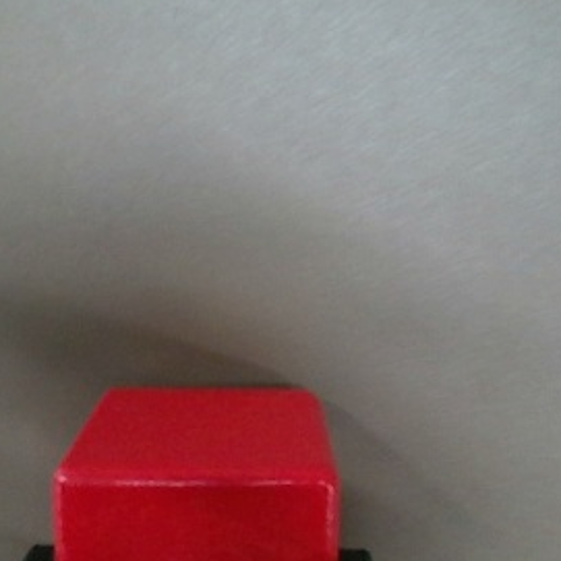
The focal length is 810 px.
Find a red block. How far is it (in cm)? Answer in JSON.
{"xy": [193, 495], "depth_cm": 14.1}
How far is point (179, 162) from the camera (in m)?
0.178
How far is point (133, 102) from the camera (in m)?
0.175
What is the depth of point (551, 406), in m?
0.187
